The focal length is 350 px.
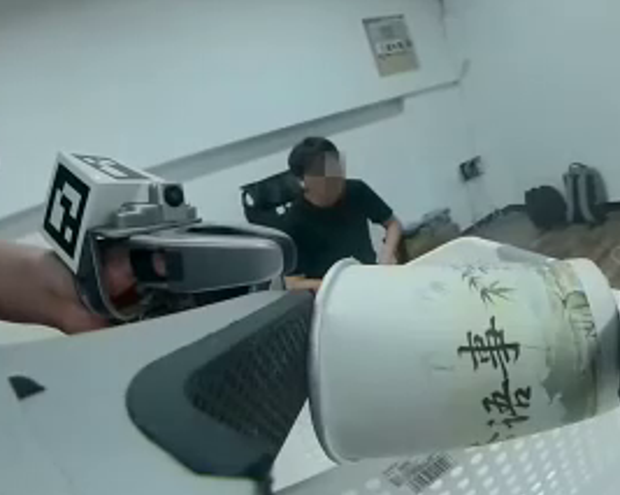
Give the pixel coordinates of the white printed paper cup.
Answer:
(467, 352)

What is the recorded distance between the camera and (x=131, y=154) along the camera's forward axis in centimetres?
254.0

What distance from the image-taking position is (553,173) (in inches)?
96.00

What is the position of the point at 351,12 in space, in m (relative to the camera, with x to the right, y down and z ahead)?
(0.234, -1.998, 2.648)

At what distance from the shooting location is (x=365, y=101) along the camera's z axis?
2808 millimetres

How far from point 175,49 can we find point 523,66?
2773 millimetres

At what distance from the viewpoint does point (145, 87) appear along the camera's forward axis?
8.108 ft

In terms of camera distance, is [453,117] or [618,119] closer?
[618,119]

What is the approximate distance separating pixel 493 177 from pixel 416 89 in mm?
1211

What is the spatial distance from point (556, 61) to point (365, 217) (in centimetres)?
196.7

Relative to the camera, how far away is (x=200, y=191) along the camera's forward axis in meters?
2.72

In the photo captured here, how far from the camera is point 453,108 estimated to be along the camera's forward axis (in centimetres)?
299.7

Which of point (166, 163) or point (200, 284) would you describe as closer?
point (200, 284)

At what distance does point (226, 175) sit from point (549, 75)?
262.2 centimetres

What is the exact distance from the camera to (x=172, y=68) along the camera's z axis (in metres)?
2.49

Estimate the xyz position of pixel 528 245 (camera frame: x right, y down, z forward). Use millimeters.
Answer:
(1625, 70, 2404)

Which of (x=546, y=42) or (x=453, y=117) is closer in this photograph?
(x=546, y=42)

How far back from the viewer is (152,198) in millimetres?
295
